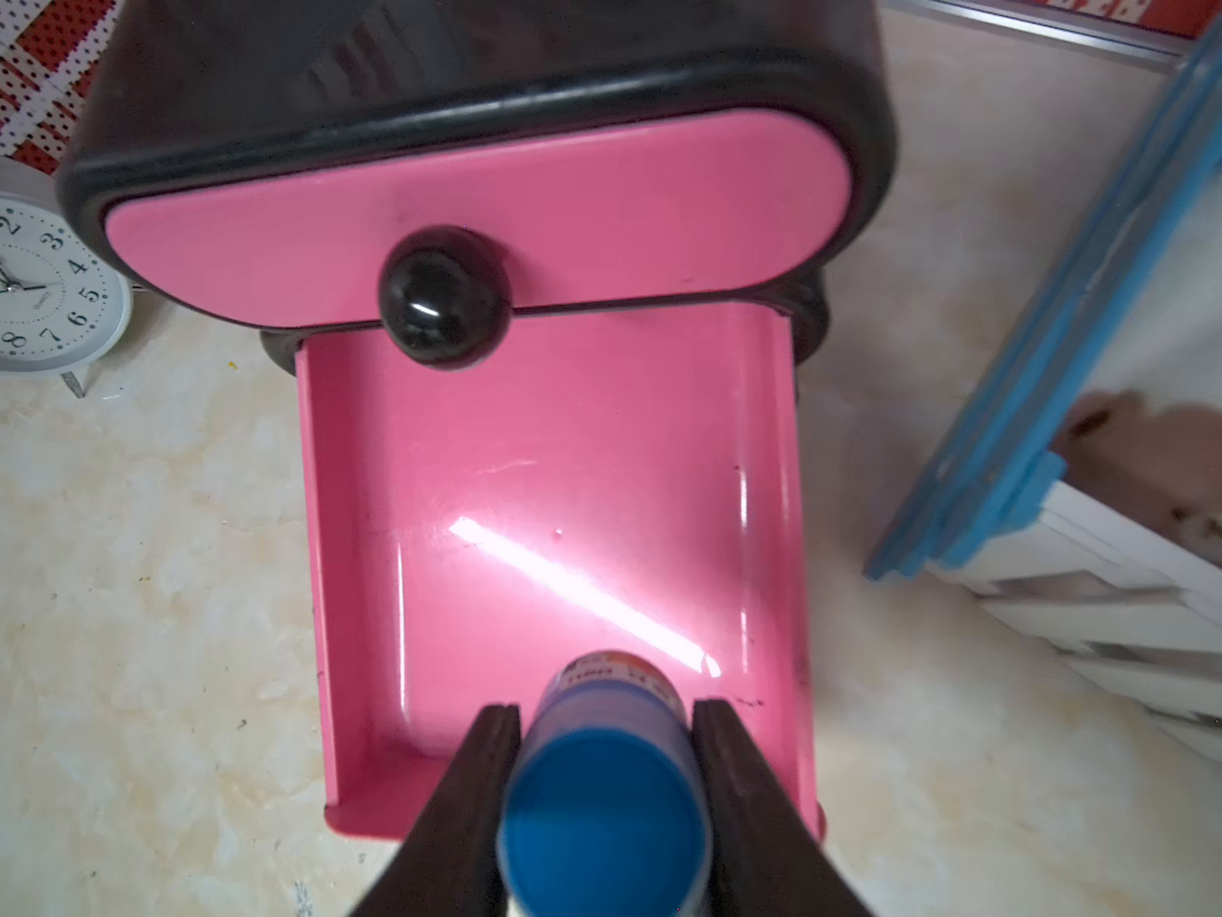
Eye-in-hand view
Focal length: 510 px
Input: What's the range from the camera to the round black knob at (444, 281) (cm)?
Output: 11.3
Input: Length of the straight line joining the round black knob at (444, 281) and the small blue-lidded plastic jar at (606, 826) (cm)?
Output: 9.9
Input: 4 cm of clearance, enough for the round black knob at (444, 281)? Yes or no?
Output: yes
